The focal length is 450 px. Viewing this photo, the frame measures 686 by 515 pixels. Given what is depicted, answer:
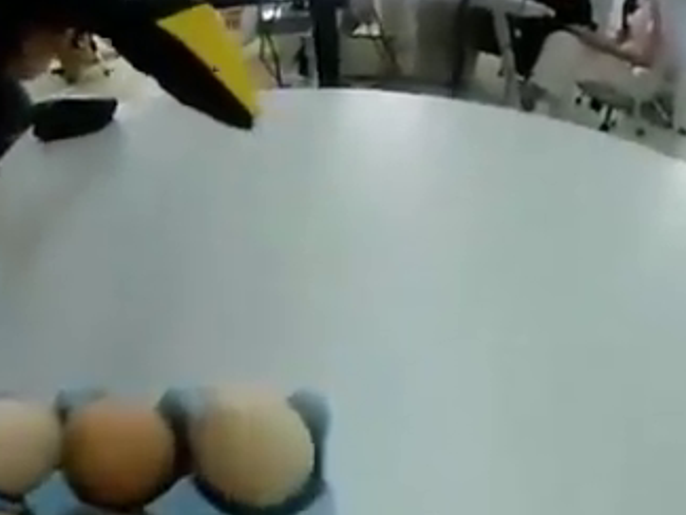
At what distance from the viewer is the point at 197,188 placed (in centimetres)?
30.2

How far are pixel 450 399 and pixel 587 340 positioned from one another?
100 millimetres

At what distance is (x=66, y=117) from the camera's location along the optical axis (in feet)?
1.24

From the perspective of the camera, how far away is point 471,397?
0.19 meters

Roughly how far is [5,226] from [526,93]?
210.2 centimetres

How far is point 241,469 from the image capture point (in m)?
0.12

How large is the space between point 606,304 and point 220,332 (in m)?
0.23

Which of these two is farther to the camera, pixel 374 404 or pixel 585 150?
pixel 585 150

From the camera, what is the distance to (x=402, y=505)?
0.493ft

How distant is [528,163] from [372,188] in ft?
0.53

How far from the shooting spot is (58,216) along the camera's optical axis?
0.28m

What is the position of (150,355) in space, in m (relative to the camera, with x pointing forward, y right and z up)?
(0.193, -0.091, -0.045)

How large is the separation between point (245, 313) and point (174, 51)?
13.5 cm

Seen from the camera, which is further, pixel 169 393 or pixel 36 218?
pixel 36 218

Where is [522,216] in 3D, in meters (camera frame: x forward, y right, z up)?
(0.304, 0.130, 0.034)

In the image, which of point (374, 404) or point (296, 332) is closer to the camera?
point (374, 404)

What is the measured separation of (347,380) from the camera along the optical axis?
19.2 cm

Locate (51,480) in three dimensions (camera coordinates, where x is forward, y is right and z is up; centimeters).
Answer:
(11.1, -9.7, -7.2)

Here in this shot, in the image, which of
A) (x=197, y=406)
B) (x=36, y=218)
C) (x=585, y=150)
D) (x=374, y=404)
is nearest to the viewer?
(x=197, y=406)

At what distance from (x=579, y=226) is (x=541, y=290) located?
0.10 meters

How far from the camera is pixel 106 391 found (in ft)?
0.58

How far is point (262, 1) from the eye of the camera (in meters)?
0.45

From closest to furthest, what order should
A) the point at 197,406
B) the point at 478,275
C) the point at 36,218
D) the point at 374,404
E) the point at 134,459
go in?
the point at 134,459 → the point at 197,406 → the point at 374,404 → the point at 478,275 → the point at 36,218
